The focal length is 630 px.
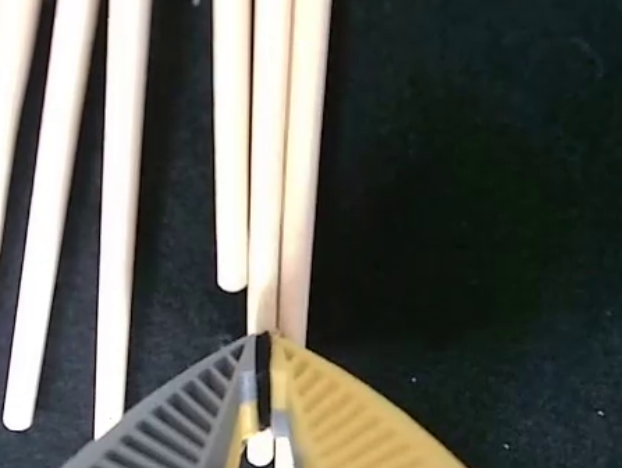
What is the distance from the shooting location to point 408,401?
0.135m

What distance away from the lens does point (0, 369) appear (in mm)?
131

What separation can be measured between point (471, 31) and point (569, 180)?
0.107ft

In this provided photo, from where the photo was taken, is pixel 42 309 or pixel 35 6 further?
pixel 42 309

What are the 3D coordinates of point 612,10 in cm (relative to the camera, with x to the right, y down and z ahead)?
(4.8, -3.6, 10.4)

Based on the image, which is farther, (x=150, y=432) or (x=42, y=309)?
(x=42, y=309)

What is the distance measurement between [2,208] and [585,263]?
11.0 cm

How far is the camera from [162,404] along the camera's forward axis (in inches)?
3.98

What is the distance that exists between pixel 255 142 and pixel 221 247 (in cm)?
2.1

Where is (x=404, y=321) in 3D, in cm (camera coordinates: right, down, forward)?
(1.9, 1.8, 12.7)

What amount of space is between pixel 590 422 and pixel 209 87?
10.5cm

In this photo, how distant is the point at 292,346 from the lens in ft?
0.394

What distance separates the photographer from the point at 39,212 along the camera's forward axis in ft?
0.382

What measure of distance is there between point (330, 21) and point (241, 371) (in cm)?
6.1

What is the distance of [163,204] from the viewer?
0.385 feet

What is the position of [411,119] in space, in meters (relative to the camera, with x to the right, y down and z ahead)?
(0.017, -0.020, 0.111)

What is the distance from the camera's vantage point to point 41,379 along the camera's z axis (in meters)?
0.132

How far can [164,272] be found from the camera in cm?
12.3

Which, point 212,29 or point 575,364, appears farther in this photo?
point 575,364

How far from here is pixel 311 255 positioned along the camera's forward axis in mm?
121
